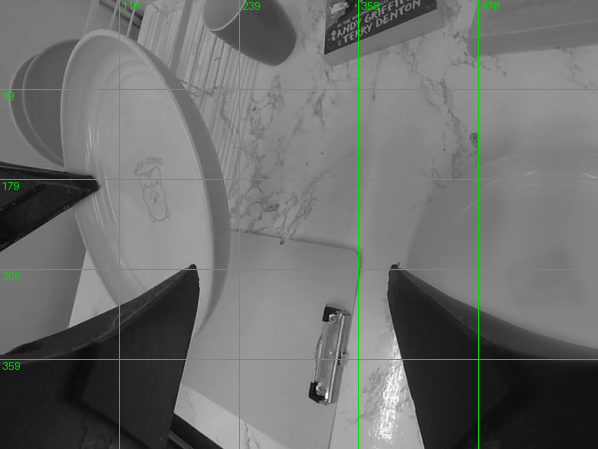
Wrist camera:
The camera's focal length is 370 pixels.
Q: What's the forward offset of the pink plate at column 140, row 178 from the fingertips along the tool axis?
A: 113 mm
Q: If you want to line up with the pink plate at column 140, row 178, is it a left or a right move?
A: Left
